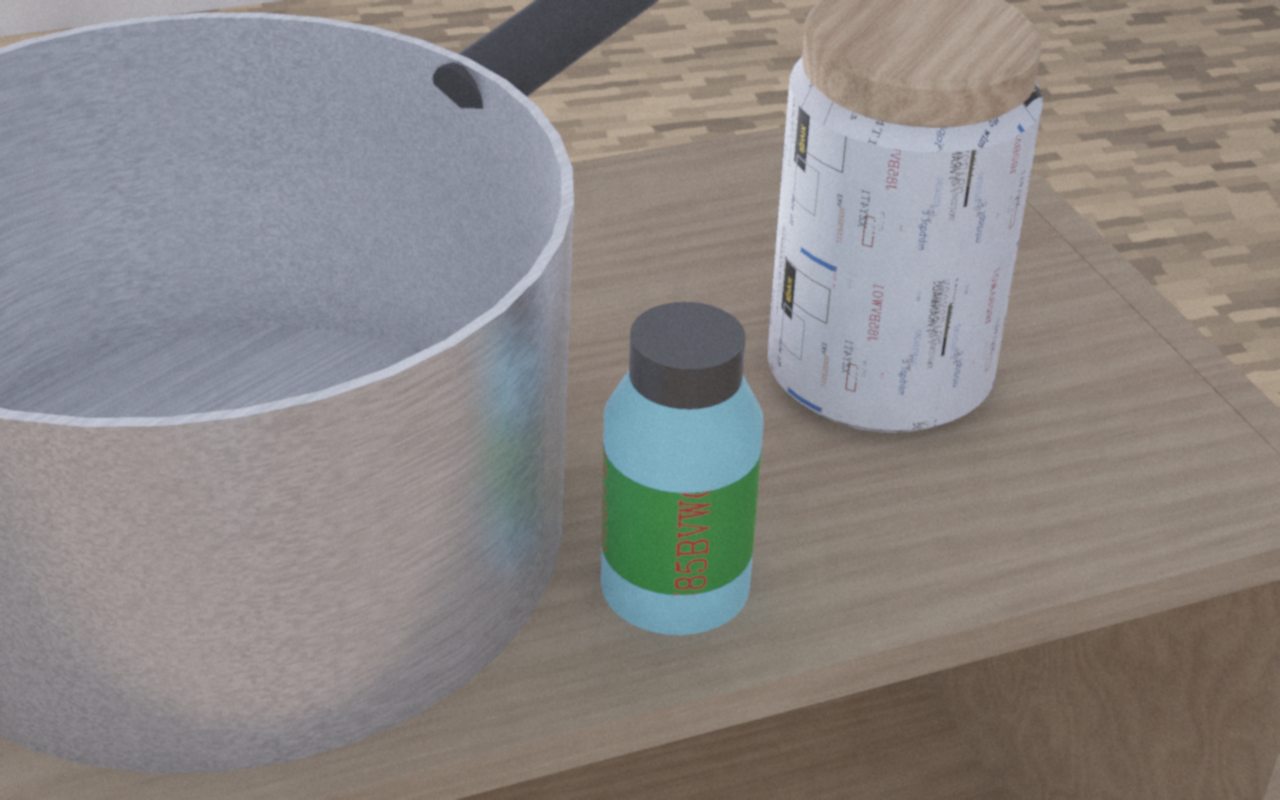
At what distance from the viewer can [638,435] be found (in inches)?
19.57

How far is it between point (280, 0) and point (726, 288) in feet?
10.015

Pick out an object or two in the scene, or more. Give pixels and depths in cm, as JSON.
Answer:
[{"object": "jar", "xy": [902, 207], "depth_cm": 54.8}]

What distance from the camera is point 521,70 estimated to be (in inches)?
21.99

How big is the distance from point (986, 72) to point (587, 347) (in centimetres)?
17.2

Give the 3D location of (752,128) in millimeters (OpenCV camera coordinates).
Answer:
(189, -457, 3221)

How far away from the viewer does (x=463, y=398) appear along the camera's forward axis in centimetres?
45.5

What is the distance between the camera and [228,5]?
11.568 feet

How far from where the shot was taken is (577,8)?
57.1 centimetres

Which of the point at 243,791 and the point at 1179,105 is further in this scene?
the point at 1179,105

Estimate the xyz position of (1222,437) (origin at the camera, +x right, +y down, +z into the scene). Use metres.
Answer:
(0.185, 0.012, 0.608)

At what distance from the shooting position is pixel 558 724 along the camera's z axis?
50.4cm

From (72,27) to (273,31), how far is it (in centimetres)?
306.9

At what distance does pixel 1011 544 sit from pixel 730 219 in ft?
0.630

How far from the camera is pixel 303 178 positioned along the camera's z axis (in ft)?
1.974

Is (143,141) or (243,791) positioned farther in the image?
(143,141)

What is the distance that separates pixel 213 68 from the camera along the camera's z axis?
22.83 inches

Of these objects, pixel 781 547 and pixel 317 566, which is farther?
pixel 781 547
